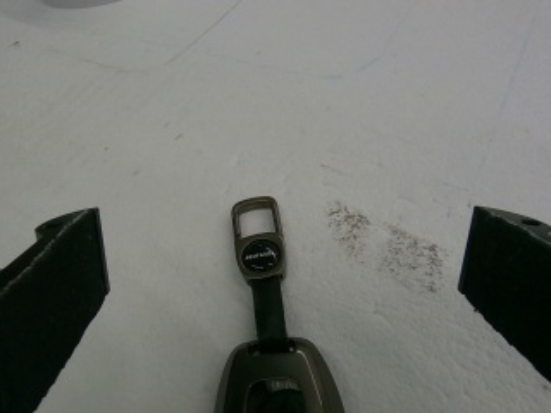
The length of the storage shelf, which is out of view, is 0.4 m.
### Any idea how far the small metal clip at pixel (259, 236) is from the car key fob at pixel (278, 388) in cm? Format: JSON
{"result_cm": 6.2}

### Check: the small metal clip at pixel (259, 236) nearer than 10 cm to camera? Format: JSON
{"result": false}

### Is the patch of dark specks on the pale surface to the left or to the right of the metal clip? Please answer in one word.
Right

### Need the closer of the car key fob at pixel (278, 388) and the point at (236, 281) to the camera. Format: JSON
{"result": "car key fob at pixel (278, 388)"}

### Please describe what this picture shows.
The picture shows what appears to be a dark key fob with a short strap and a metal clip, lying on a pale, marked surface between two dark gripper fingers.

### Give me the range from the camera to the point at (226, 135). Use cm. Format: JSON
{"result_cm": 20.7}

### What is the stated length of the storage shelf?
It is 0.4 m.

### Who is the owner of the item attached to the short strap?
The owner cannot be determined from the photo.

